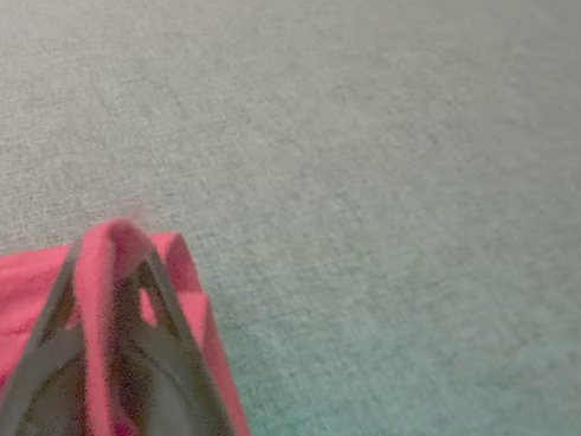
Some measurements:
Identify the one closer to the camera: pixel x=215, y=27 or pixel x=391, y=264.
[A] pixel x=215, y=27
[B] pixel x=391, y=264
B
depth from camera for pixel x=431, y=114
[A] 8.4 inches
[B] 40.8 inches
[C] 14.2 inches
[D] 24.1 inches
A
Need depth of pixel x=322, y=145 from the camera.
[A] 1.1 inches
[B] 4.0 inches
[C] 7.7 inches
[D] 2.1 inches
C
